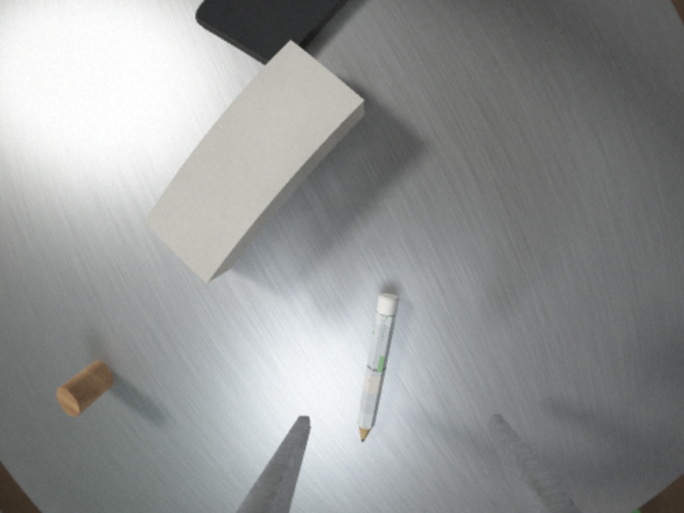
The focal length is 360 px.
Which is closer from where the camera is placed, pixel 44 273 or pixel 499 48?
pixel 499 48

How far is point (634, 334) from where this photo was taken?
0.176 metres

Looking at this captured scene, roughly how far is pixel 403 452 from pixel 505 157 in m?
0.184

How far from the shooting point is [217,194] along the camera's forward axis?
14.7 centimetres

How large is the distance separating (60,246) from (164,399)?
0.405 ft

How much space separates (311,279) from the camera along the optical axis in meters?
0.182

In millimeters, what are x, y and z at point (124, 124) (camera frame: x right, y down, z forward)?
(-128, -76, 174)

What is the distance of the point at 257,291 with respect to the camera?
18.6cm

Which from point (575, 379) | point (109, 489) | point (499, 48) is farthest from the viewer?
point (109, 489)

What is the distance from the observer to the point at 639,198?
0.161 metres

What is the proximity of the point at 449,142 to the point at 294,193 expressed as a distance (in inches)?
3.20

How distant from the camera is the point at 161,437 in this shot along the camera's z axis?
0.210 metres

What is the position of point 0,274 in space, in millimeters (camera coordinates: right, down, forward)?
(-282, 13, 200)

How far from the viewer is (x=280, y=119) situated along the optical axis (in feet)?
0.459

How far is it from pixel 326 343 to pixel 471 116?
140 mm

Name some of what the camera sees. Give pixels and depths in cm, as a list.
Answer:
- block (253, 160): 14.4 cm
- pencil (377, 362): 17.8 cm
- cylinder (85, 388): 17.5 cm

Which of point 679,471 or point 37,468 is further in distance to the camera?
point 37,468

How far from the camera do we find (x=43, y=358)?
20.9 centimetres
